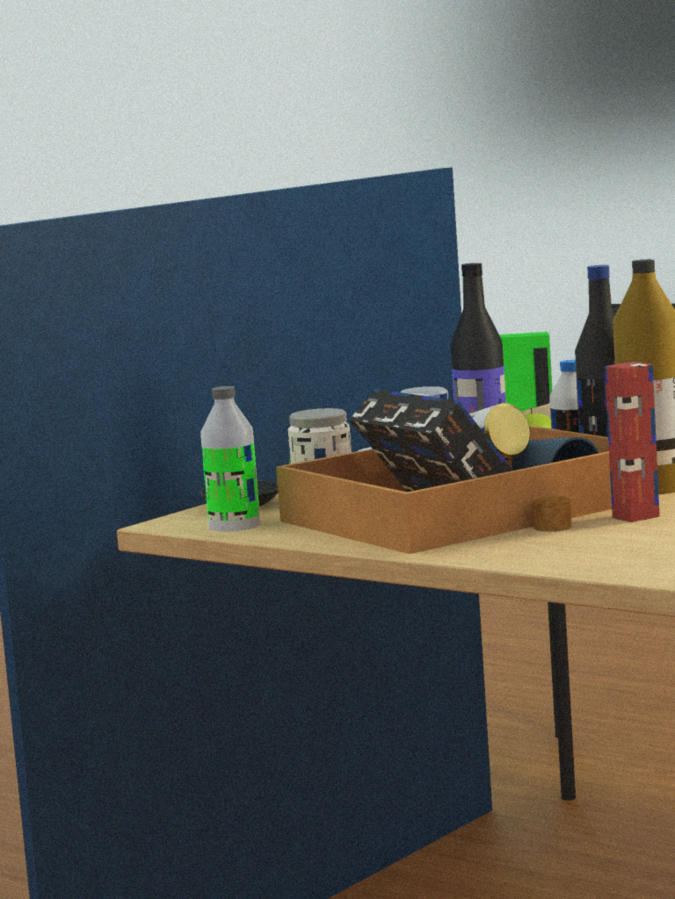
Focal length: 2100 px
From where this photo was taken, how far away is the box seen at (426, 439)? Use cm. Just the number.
267
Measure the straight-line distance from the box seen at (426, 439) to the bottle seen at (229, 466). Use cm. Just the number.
27
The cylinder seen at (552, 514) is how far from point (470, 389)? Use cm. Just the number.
45
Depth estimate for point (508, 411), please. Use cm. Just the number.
278
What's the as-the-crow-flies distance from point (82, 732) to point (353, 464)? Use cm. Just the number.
63
